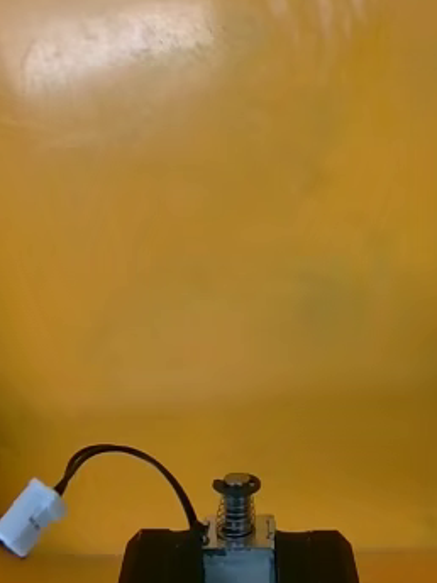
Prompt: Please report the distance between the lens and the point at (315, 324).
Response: about 176 millimeters

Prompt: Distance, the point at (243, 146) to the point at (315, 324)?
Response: about 51 millimeters

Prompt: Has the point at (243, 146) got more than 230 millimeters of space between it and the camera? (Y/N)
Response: N

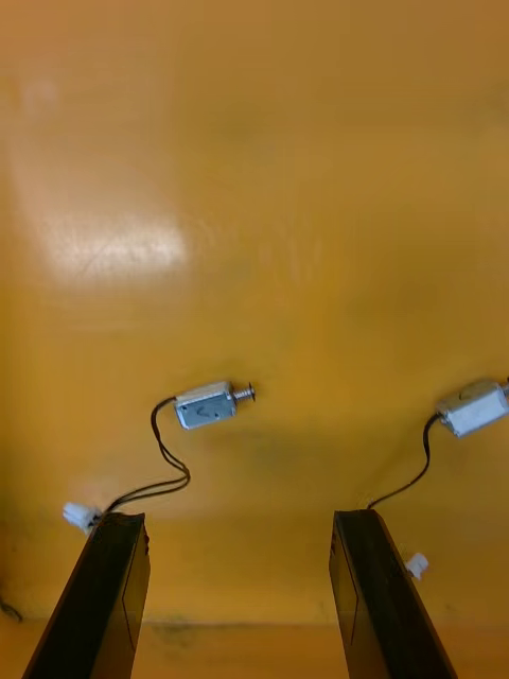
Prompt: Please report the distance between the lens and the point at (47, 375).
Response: about 160 millimeters

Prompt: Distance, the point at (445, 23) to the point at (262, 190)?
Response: about 77 millimeters

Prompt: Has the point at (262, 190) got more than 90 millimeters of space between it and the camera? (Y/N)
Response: Y

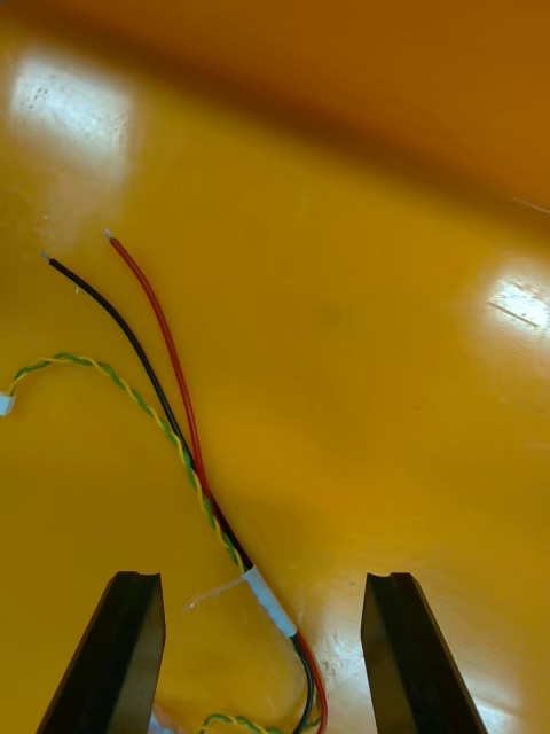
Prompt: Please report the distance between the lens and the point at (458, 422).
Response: about 123 millimeters

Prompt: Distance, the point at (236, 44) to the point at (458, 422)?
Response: about 111 millimeters

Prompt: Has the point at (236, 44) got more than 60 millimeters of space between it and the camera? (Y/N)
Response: Y

